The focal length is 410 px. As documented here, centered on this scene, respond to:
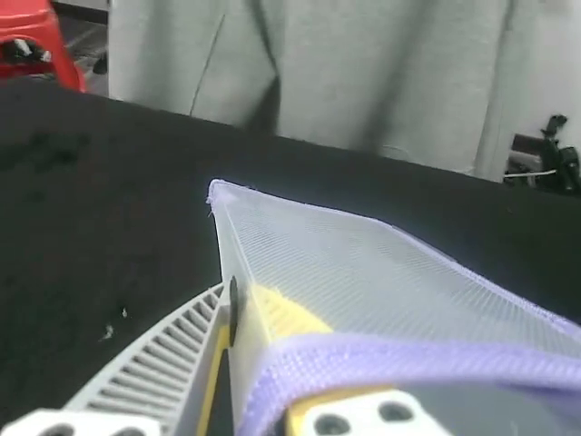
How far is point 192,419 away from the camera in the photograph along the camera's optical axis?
0.088 metres

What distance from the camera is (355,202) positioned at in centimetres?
39.3

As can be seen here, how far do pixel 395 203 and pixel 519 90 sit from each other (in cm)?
24.7

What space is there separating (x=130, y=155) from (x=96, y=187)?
5.0 cm

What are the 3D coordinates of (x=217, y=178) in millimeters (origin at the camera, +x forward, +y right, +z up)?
(402, -61, 33)

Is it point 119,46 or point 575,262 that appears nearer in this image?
point 575,262

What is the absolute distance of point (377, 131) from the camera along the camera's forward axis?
1.825ft

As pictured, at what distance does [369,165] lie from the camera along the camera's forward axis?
431 mm

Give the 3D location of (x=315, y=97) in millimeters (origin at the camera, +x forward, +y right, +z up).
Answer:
(523, 44, 145)

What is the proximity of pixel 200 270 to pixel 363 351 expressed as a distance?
0.251 metres

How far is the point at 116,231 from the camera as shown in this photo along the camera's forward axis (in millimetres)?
349

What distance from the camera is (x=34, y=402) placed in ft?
0.834

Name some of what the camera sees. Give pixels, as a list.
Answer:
- pouch (382,282)

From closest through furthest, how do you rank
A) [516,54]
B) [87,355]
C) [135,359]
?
[135,359] → [87,355] → [516,54]

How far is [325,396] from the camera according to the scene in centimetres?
8.1

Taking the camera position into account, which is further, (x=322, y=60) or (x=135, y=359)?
(x=322, y=60)

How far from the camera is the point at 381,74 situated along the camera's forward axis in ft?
1.620

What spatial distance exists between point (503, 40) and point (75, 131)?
475 mm
